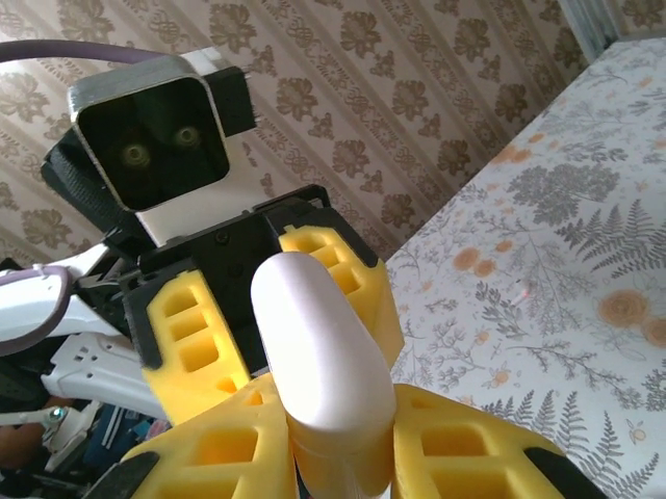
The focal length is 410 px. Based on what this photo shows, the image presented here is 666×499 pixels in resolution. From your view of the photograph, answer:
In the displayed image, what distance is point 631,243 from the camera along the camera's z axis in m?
0.413

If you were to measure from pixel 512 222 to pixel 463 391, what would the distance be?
246 mm

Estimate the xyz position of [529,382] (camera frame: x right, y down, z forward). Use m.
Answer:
(0.188, 0.130, 0.393)

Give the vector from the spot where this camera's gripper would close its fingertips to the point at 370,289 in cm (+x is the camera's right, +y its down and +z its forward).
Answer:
(1.0, -2.3, 3.3)

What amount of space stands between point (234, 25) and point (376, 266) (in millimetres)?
593

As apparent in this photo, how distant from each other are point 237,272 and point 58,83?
1.932 ft

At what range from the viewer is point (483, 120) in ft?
2.421

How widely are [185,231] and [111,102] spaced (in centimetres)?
6.4

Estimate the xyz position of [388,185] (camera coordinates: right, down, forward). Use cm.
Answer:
(9.6, -11.6, 74.3)

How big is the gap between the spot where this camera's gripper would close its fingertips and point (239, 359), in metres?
0.035

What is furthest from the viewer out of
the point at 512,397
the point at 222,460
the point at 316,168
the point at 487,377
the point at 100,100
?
the point at 316,168

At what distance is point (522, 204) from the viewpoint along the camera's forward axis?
56.4cm

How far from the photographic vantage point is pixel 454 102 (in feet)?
2.342

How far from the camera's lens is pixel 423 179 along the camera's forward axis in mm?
754

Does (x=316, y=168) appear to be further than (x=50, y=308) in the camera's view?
Yes

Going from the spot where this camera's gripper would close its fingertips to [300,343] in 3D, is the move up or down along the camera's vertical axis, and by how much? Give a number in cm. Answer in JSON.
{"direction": "up", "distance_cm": 1.7}

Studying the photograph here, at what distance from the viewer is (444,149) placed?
0.742m

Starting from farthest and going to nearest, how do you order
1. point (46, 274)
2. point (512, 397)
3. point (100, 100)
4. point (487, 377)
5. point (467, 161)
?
point (467, 161) → point (487, 377) → point (512, 397) → point (46, 274) → point (100, 100)

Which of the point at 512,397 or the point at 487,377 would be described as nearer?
the point at 512,397

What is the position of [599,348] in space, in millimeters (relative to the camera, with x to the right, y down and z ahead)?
(241, 91, 367)

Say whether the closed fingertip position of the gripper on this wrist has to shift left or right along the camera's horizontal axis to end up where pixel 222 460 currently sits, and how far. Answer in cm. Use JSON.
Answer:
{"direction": "left", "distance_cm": 2.2}

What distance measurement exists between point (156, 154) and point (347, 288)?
0.256 ft

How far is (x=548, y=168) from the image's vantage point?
57.3cm

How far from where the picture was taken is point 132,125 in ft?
0.416

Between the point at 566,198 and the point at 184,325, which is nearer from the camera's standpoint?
the point at 184,325

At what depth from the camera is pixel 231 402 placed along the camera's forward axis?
0.265ft

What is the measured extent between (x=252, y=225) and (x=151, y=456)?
0.111m
